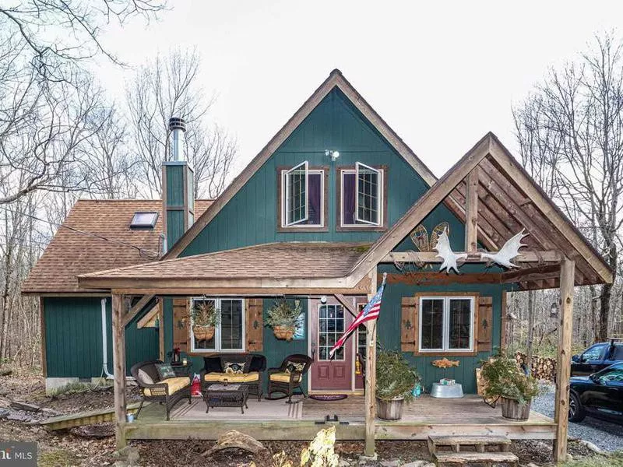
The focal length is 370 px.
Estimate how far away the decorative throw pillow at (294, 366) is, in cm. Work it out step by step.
Endpoints: (286, 366), (304, 368)
Actual size ≈ 35.5 cm
Size in the image = √((304 - 286)² + (368 - 366)²) = 18 px
Depth = focal length · actual size / size in the image = 370 · 35.5 / 18 = 729.7 cm
